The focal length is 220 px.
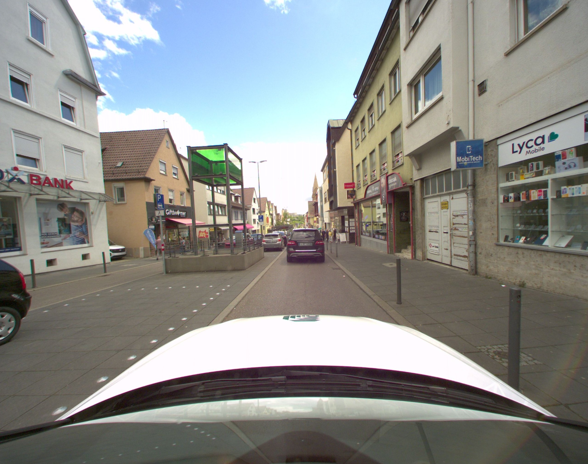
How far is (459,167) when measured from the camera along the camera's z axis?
213 inches

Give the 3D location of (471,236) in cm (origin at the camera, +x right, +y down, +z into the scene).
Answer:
(477, 10, 585)

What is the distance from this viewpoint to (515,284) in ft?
15.6

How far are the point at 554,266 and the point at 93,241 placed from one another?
19202 millimetres

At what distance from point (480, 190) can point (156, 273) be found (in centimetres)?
1195

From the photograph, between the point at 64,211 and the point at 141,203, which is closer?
the point at 64,211

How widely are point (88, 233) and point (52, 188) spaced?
2.99 metres

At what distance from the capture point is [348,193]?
17881 millimetres

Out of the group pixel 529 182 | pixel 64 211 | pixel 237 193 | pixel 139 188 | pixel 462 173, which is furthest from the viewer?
pixel 237 193

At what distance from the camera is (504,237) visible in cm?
520

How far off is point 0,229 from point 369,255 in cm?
1657

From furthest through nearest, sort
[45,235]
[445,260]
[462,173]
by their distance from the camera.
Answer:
[45,235], [445,260], [462,173]

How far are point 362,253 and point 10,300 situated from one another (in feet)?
41.4

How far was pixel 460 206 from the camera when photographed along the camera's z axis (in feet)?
21.4

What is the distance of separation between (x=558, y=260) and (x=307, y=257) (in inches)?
386

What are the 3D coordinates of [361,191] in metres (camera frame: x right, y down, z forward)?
(5.07, -3.00, 16.46)

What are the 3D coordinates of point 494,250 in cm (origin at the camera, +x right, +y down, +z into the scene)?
(487, 43, 528)

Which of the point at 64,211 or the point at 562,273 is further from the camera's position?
the point at 64,211

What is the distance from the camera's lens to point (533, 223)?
5036 mm

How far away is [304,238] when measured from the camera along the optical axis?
1058 centimetres

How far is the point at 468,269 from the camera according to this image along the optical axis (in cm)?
617

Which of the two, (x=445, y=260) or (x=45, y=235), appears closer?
(x=445, y=260)

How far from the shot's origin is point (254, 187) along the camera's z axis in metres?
57.6
